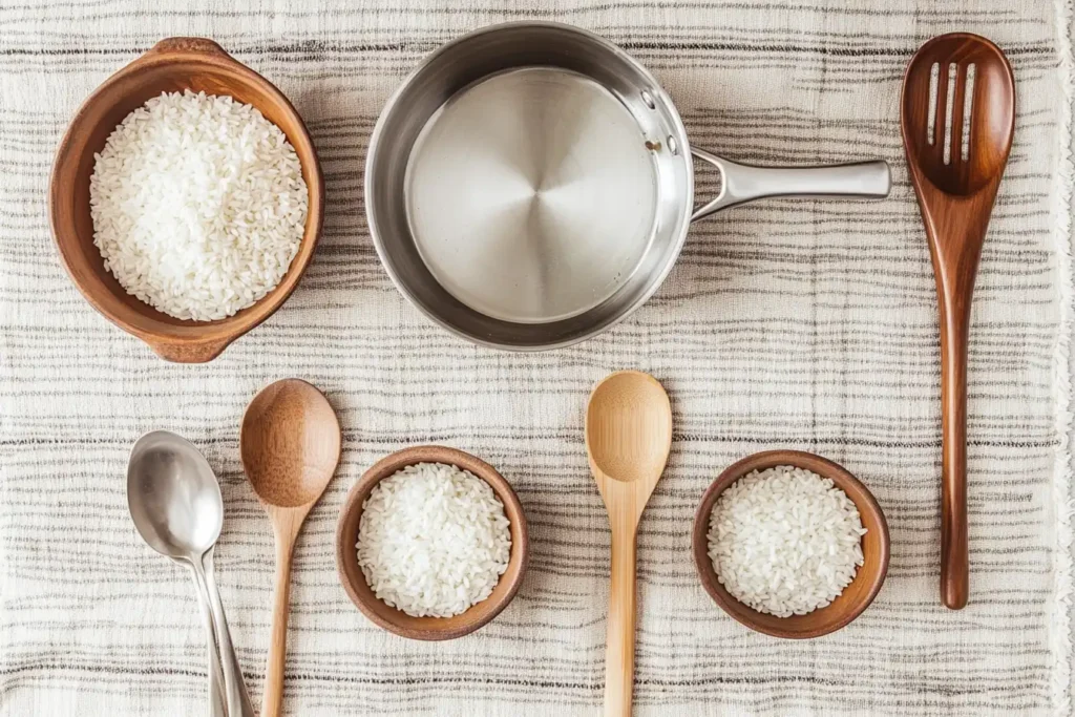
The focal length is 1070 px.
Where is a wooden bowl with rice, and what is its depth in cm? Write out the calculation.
Location: (91, 141)
Edges: (160, 354), (182, 38)
Apparent size = √((182 − 160)² + (354 − 38)²) = 317 px
Physical size ≈ 16.8 cm
Depth = focal length × physical size ÷ apparent size = 1070 × 16.8 ÷ 317 = 56.7 cm
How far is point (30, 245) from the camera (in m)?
0.621
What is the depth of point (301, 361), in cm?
61.7
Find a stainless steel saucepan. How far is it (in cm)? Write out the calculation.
Location: (546, 186)
Edges: (365, 190), (886, 173)
Apparent size = √((886 − 365)² + (190 − 173)²) = 521 px
Physical size ≈ 29.1 cm
Depth = focal length × physical size ÷ apparent size = 1070 × 29.1 ÷ 521 = 59.8 cm
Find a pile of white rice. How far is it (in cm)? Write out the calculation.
Location: (196, 205)
Edges: (175, 92), (218, 318)
Apparent size = √((218 − 175)² + (318 − 92)²) = 230 px
Physical size ≈ 12.3 cm
Depth = focal length × physical size ÷ apparent size = 1070 × 12.3 ÷ 230 = 57.2 cm
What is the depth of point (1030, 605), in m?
0.621
